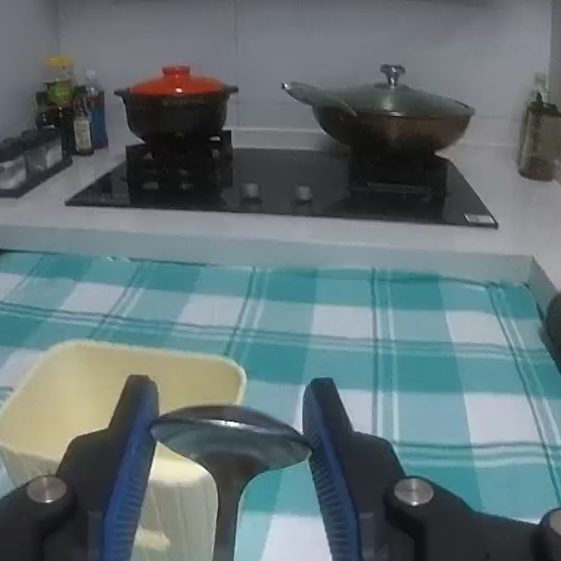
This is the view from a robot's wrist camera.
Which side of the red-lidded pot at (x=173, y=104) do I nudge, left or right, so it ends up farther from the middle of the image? Right.
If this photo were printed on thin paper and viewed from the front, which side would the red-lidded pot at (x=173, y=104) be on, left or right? Left.
